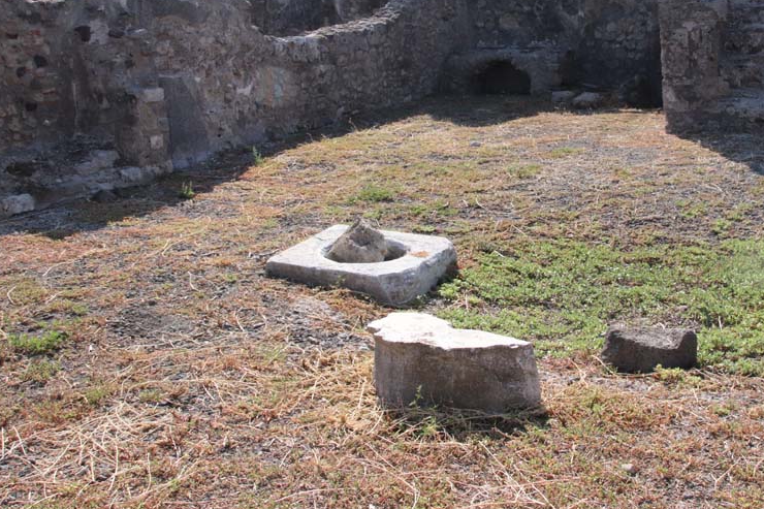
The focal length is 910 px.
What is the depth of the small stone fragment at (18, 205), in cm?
671.1
